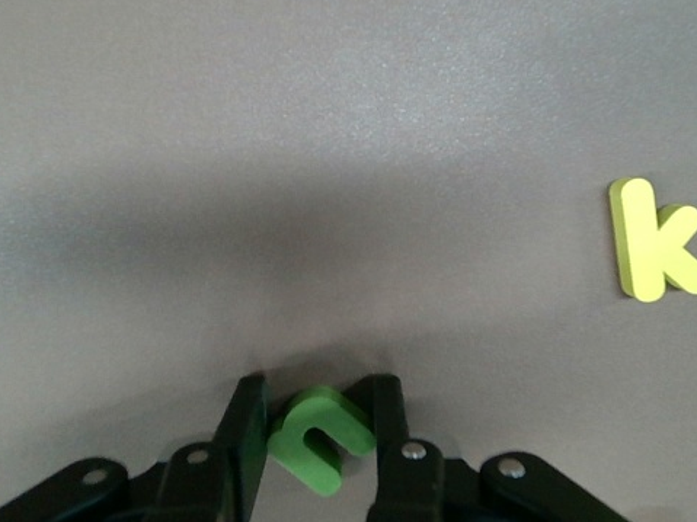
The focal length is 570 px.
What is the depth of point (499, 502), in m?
0.10
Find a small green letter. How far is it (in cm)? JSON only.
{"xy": [300, 448], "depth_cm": 14.9}
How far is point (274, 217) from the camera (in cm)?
15.3
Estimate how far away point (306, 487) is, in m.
0.16
